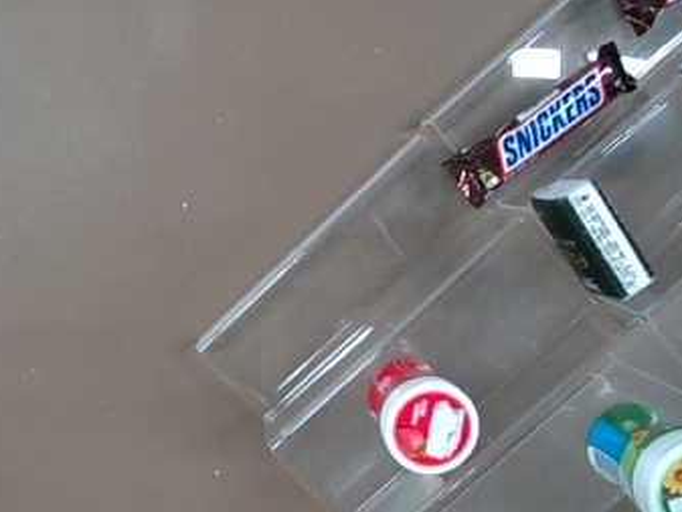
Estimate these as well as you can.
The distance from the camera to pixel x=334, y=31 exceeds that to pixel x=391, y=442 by 18.0 cm.
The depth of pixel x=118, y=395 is 59.7 cm.
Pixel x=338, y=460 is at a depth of 59.2 cm.
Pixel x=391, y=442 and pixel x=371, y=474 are 19.0 cm apart.
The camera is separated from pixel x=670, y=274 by 60.1 cm.
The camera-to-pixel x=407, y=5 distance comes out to 59.6 cm.
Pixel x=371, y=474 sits 59.0 cm from the camera.
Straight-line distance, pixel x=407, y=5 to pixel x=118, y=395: 35.8 cm.
